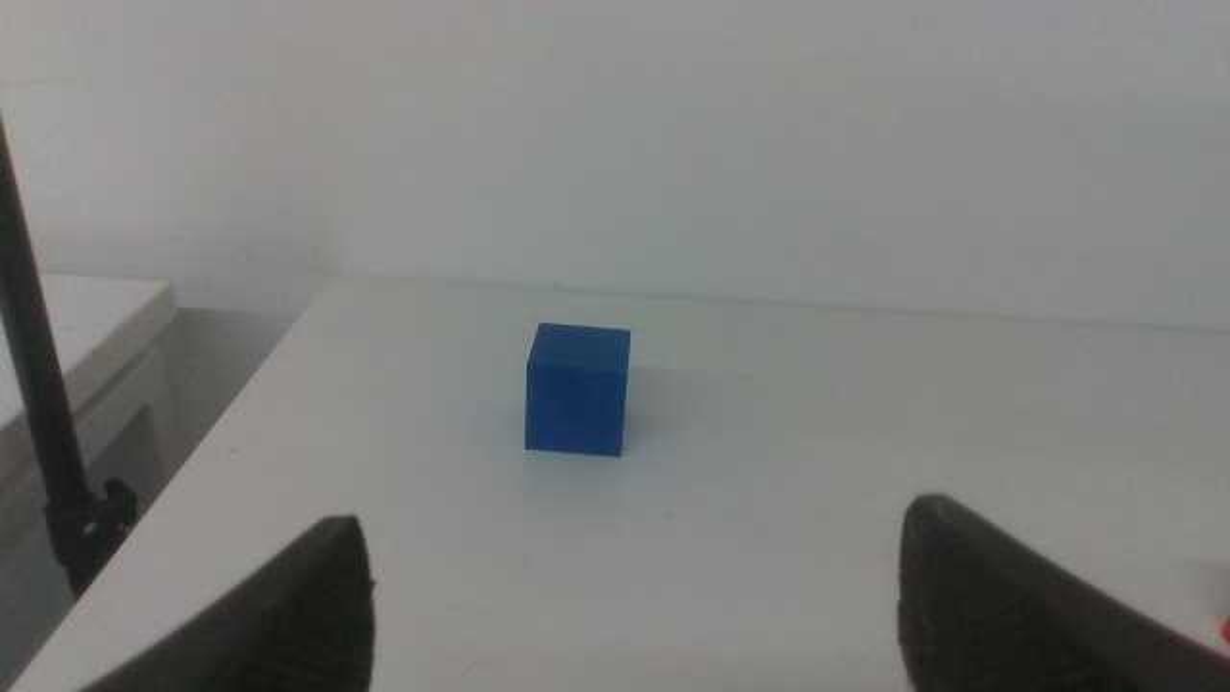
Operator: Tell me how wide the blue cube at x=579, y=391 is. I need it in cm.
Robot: 5.0
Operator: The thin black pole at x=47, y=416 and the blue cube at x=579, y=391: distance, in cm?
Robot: 26.5
